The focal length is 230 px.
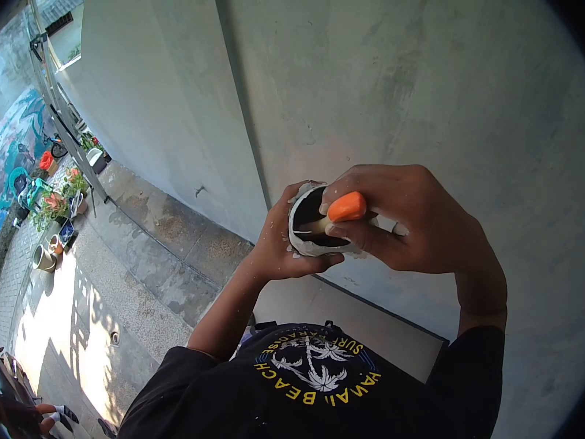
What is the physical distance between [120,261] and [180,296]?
2.542ft

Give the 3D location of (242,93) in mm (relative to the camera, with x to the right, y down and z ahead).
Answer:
(-123, -322, 502)

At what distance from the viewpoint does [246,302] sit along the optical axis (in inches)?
13.12

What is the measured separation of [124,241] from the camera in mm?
1668

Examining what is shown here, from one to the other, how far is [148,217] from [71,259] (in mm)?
1183

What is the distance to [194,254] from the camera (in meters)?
1.62

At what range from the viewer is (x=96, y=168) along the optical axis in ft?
7.12

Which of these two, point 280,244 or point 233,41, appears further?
point 233,41

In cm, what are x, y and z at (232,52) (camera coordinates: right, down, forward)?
(-12.9, -37.9, 39.3)

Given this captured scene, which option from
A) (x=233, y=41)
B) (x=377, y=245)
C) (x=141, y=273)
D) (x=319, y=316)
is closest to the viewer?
(x=377, y=245)

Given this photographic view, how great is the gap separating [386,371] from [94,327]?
2.25m

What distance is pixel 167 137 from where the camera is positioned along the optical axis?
3.358 feet

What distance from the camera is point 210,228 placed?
174.0cm

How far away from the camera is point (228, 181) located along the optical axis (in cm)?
96.4

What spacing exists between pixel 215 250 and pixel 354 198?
1.63m

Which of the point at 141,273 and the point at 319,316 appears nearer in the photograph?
the point at 319,316

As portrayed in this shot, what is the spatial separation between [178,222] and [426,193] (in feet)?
6.53

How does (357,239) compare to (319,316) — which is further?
(319,316)

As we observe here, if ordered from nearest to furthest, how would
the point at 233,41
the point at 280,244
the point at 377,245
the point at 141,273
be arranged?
the point at 377,245 → the point at 280,244 → the point at 233,41 → the point at 141,273

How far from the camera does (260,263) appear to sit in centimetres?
30.0

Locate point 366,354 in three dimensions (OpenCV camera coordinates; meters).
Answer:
(0.115, 0.204, 0.284)

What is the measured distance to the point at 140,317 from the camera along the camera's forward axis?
1.34 metres

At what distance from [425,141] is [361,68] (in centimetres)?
18.0
